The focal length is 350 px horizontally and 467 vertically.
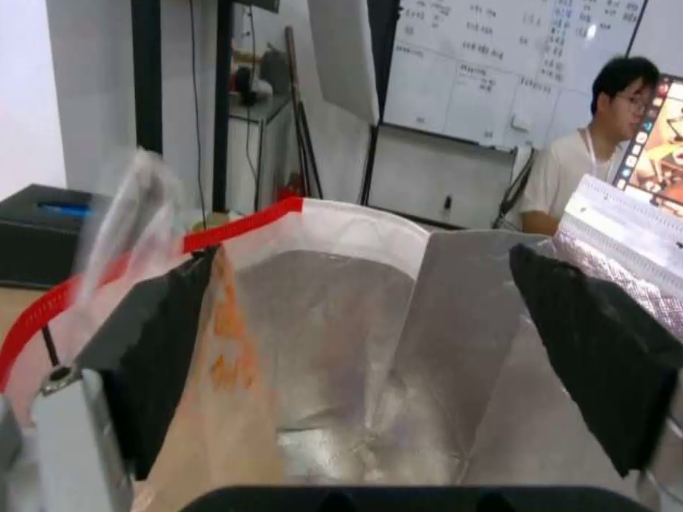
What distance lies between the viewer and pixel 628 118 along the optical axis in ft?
5.054

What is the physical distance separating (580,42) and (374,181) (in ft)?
5.376

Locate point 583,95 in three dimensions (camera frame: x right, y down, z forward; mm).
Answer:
(1776, -883, 2564)

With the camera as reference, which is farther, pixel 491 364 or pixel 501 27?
pixel 501 27

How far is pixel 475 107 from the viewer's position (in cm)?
258.3

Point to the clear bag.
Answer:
[210, 387]

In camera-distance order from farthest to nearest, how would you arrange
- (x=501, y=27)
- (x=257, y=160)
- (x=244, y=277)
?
(x=501, y=27), (x=257, y=160), (x=244, y=277)

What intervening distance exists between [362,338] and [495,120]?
8.884ft

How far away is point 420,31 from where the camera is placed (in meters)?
2.438

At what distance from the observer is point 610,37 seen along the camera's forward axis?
2454 mm

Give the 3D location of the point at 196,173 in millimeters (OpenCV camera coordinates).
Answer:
(-549, -236, 1336)

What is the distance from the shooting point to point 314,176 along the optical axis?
286.9 centimetres

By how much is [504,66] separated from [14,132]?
2700 millimetres

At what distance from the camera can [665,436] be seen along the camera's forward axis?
0.241 ft

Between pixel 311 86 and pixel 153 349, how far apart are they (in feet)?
9.458

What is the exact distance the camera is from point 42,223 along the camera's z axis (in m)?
0.553

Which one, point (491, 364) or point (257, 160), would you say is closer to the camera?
point (491, 364)

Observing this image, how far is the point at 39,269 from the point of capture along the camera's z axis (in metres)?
0.568
